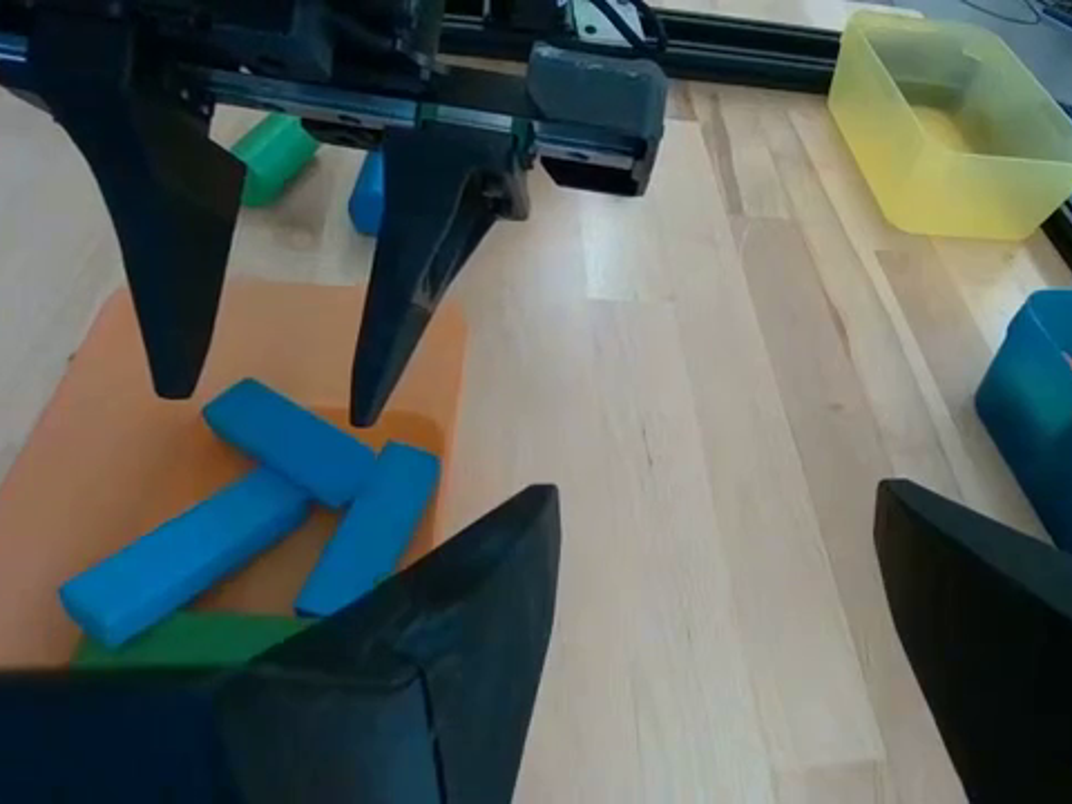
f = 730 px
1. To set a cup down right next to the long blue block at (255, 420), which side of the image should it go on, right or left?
Left
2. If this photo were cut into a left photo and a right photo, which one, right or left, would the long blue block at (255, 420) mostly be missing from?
Right
